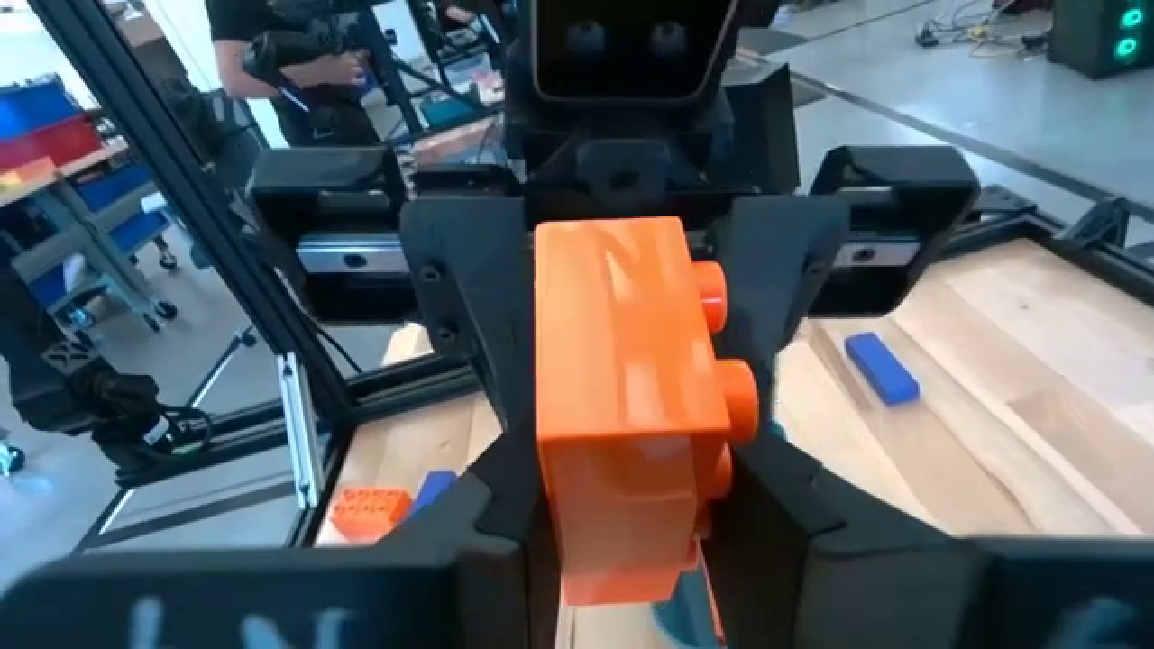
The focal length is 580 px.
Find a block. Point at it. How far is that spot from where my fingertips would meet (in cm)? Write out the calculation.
Where the fingertips would meet: pixel (631, 416), depth ≈ 10.9 cm
Block: pixel (622, 433), depth ≈ 6.9 cm
Forward = object depth - fingertip depth = 6.9 - 10.9 = -4.0 cm
Right of the fingertips ≈ -0.5 cm
Down from the fingertips ≈ -0.5 cm
Straight-line distance = √(forward² + right² + down²) = √((-4.0)² + (-0.5)² + (-0.5)²) = 4.1 cm
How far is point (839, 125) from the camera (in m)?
3.021
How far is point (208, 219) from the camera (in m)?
0.503
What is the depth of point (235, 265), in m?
0.526
